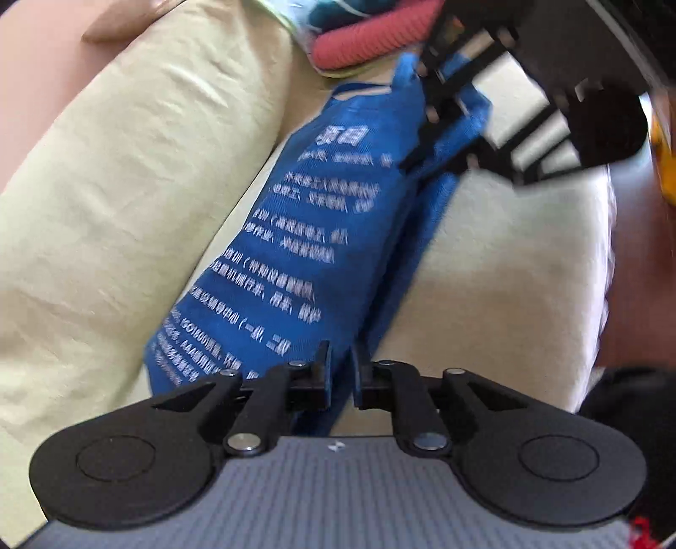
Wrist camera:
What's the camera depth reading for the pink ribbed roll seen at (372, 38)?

roughly 54.2 centimeters

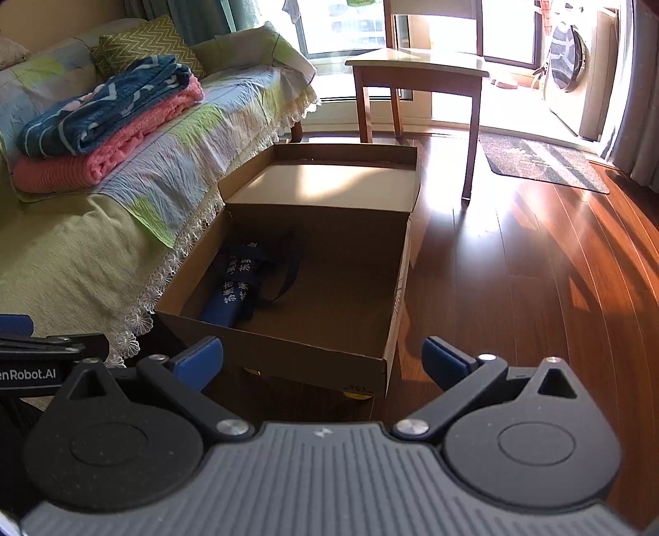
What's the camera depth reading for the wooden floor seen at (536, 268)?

roughly 67.2 centimeters

